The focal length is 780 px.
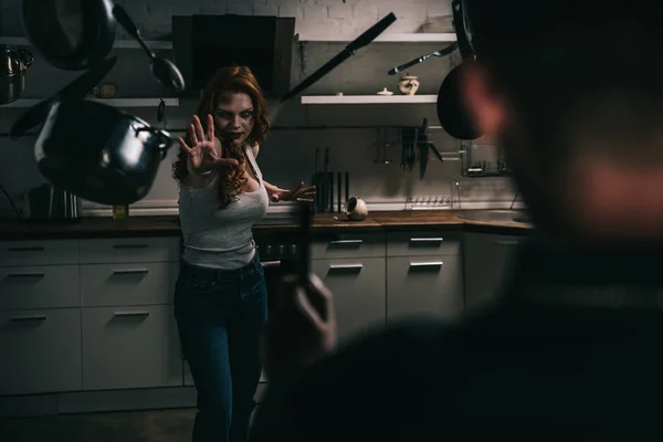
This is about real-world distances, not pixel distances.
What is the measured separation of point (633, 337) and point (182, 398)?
3.71m

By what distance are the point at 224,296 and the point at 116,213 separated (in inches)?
78.5

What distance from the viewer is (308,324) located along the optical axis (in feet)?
1.98

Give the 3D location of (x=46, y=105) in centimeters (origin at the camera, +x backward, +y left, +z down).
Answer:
(-54, 20, -8)

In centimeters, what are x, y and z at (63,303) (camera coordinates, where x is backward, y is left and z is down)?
(-368, 126, 39)

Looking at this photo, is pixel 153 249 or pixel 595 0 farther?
pixel 153 249

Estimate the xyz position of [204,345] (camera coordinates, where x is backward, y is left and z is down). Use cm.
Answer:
(-224, 36, 36)

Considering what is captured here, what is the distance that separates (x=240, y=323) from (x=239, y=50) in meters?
1.98

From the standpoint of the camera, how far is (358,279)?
12.7 ft

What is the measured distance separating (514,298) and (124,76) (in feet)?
13.5

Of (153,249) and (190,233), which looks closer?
(190,233)

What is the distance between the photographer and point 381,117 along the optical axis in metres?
4.47

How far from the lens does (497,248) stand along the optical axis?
152 inches

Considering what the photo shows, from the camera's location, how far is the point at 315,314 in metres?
0.62

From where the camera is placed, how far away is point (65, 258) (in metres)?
3.65

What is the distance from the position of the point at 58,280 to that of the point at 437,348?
11.7 feet

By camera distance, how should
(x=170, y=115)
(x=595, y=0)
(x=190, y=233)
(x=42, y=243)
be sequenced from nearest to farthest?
(x=595, y=0)
(x=190, y=233)
(x=42, y=243)
(x=170, y=115)

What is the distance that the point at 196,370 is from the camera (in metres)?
2.25

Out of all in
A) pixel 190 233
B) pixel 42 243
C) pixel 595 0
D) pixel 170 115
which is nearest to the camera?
pixel 595 0

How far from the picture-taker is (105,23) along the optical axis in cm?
55

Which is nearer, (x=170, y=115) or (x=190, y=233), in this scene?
(x=190, y=233)

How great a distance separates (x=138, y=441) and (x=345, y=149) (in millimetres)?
1964

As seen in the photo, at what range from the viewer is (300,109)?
14.4 feet
